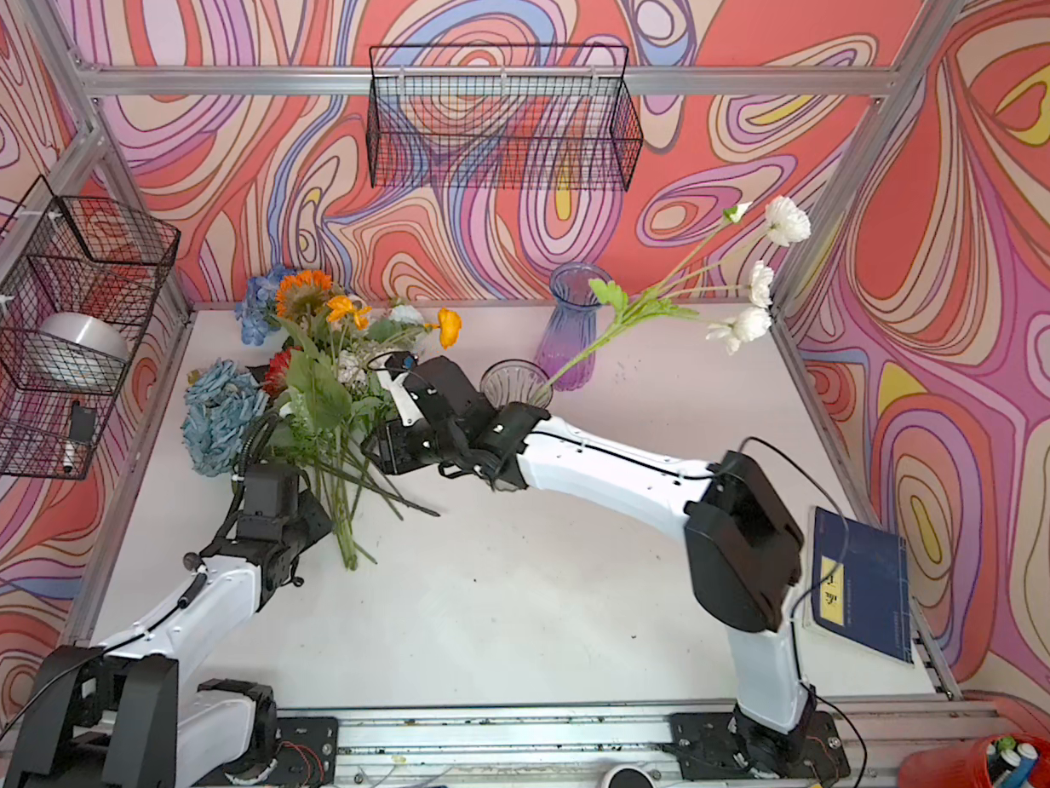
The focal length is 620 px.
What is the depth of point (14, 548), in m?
0.797
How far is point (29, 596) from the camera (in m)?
0.818
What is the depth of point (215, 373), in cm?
91.7
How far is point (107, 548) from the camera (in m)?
0.963
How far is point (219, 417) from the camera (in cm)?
90.0
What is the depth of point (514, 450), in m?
0.619
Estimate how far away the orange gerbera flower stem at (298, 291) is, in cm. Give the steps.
Real span ≈ 10.2 cm
Edges: (276, 313), (320, 269)
Span in pixels = √((320 - 276)² + (313 - 269)²) = 62 px
Depth = focal length × real span / span in pixels = 620 × 10.2 / 62 = 102.0 cm
